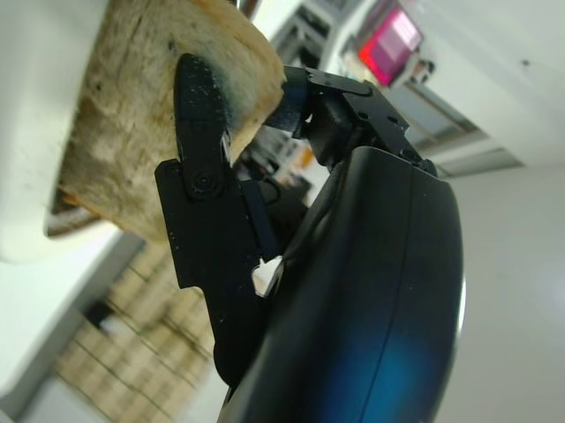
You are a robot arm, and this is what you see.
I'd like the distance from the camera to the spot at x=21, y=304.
Around 431 millimeters.
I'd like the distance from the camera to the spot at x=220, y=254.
Around 71 millimeters.
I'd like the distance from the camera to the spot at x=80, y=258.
Around 515 millimeters.
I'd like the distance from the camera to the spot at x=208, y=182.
Around 75 millimeters.
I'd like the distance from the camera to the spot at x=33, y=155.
Around 103 millimeters.
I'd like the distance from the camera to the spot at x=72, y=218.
Around 145 millimeters.
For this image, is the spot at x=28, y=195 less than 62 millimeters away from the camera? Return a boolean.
False
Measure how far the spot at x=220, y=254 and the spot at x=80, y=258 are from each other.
Around 579 millimeters.
